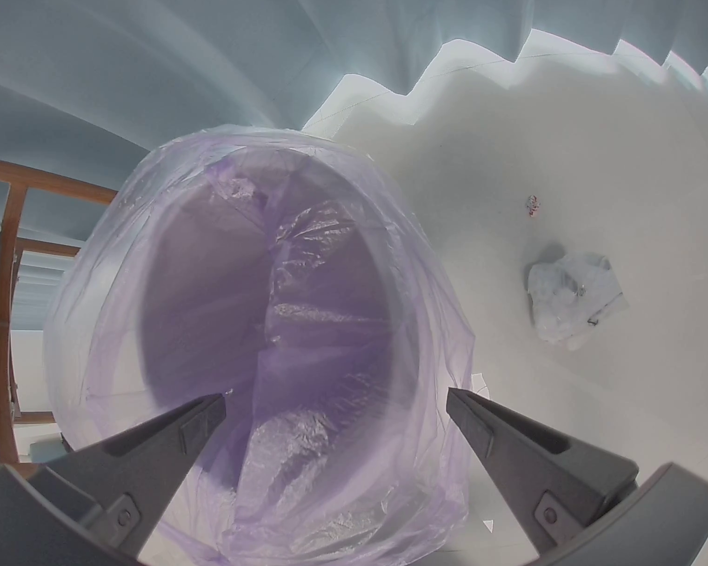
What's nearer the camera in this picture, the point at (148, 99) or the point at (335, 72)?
The point at (148, 99) is closer to the camera.
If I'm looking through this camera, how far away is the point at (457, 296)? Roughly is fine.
It's 31 centimetres away.
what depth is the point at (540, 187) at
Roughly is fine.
Somewhere near 28 centimetres.
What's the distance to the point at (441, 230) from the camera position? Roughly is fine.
33 centimetres.
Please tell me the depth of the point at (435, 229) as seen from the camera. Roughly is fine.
Roughly 33 centimetres from the viewpoint.
